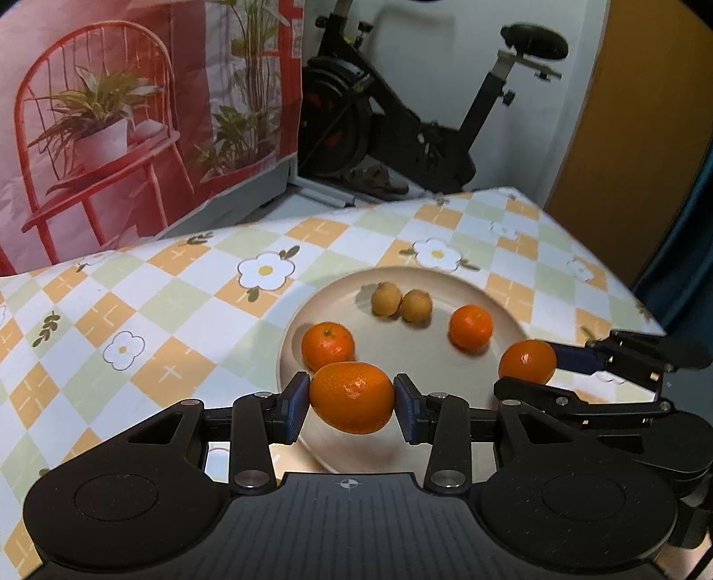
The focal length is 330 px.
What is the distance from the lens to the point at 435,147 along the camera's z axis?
3.312ft

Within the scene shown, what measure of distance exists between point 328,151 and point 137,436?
1293 millimetres

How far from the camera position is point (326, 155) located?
4.020 feet

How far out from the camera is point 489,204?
44.8 cm

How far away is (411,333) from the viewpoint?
269 millimetres

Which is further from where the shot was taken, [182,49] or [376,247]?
[182,49]

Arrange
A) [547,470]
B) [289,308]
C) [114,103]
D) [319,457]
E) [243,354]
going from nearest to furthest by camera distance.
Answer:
[547,470] → [319,457] → [243,354] → [289,308] → [114,103]

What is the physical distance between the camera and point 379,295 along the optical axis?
268mm

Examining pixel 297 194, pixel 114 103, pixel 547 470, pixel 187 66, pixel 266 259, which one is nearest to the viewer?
pixel 547 470

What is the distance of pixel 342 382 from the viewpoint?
138mm

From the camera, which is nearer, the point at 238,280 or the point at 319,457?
the point at 319,457

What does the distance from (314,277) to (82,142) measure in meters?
0.625

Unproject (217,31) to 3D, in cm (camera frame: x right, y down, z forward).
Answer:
(-33.7, -69.2, 59.7)

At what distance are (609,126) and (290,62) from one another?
36.61 inches

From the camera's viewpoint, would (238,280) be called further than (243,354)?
Yes

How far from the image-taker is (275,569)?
3.7 cm

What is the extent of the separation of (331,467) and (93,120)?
2.494 feet

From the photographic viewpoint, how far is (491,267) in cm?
34.1

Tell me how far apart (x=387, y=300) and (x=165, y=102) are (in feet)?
2.452

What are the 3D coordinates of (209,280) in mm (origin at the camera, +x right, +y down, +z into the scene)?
(-134, -20, 303)

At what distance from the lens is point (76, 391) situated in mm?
204

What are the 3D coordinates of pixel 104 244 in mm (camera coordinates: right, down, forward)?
(-585, -136, 633)

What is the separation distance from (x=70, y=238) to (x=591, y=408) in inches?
34.32
